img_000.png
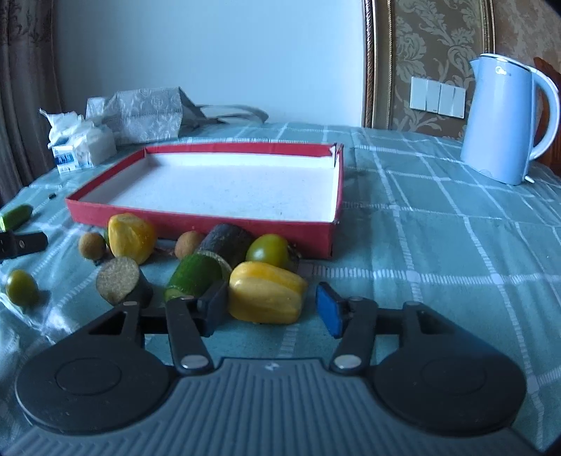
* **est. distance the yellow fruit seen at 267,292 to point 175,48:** 862 mm.
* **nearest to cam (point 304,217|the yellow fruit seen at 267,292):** The yellow fruit seen at 267,292.
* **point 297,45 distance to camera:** 612 mm.
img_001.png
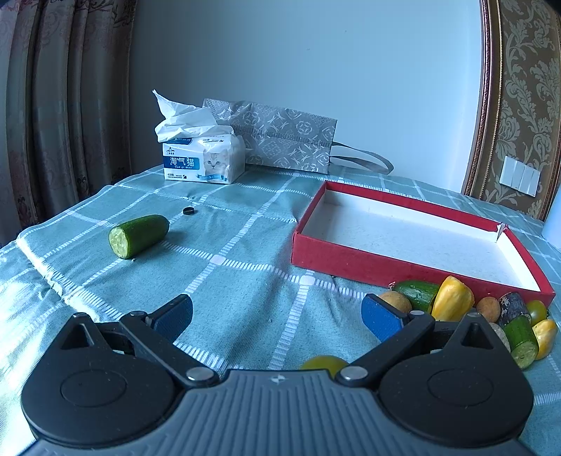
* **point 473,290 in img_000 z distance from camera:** 158 mm.
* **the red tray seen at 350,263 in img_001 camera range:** 221 mm.
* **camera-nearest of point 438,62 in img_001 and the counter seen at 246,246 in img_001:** The counter seen at 246,246 in img_001.
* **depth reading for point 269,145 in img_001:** 510 mm.
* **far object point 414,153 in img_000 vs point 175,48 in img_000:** Point 175,48 in img_000.
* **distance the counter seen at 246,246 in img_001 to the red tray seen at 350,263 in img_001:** 109 mm.
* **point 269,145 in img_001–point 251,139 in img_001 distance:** 40 mm.
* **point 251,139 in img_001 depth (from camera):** 510 mm.
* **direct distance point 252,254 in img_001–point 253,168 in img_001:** 311 mm.
